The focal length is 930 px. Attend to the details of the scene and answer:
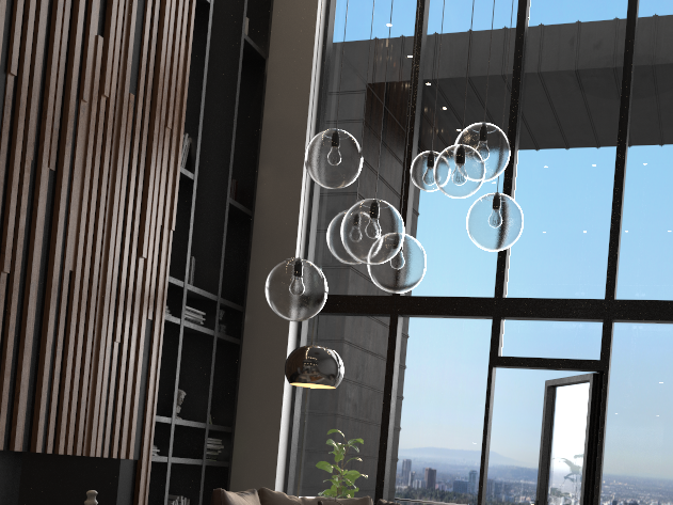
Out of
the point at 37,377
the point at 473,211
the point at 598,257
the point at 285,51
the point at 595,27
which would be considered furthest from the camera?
the point at 285,51

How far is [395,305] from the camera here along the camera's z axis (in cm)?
772

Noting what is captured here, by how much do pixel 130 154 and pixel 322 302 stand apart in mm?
3138

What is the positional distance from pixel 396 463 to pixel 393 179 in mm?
2387

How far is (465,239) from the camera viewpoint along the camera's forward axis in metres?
7.74

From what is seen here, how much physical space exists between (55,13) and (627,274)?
14.2ft

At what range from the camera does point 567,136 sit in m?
7.64

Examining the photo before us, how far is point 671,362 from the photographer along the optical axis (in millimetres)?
6896

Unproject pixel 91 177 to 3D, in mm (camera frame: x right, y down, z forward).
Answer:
(-1482, -432, 5923)

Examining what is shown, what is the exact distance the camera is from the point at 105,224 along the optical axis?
19.7 feet

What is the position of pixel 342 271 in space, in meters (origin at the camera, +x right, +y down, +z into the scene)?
(0.06, 0.17, 8.08)

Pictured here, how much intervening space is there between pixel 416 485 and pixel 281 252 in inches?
89.1

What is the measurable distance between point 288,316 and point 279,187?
472cm

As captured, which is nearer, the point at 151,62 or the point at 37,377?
the point at 37,377

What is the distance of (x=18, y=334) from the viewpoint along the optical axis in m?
5.26

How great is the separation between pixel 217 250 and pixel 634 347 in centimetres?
337

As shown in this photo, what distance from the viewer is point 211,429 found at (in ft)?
24.7

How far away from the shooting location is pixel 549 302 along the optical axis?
23.8ft

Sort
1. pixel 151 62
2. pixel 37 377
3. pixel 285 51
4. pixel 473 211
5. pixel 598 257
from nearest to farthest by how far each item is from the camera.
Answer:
pixel 473 211 → pixel 37 377 → pixel 151 62 → pixel 598 257 → pixel 285 51

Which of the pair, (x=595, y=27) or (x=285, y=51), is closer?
(x=595, y=27)

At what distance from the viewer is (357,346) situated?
7.87 metres

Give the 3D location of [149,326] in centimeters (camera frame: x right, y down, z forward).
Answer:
(-127, 50, 644)

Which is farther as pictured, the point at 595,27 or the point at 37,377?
the point at 595,27
